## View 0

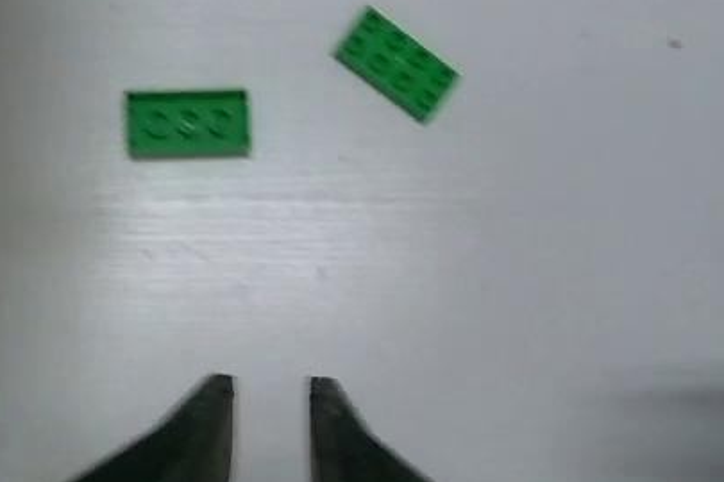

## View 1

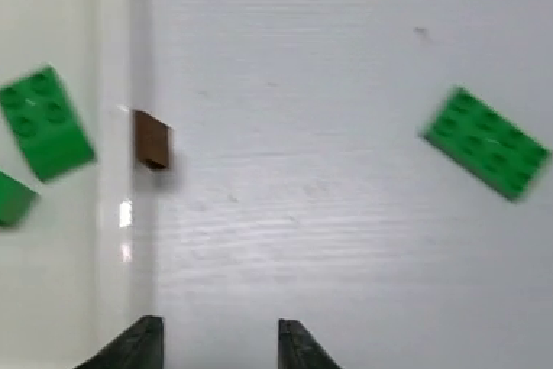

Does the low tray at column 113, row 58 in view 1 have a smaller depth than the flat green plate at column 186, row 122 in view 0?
Yes
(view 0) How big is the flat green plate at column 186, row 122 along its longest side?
0.063m
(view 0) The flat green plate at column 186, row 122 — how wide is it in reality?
0.036m
